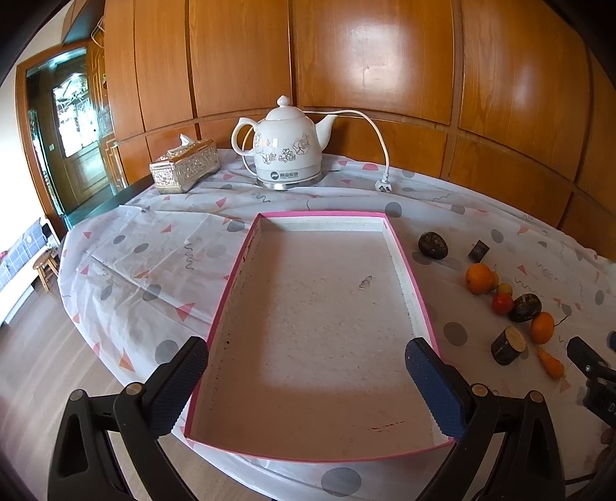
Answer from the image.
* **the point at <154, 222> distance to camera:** 40.4cm
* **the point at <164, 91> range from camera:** 56.3cm
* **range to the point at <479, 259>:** 27.6cm
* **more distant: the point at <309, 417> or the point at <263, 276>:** the point at <263, 276>
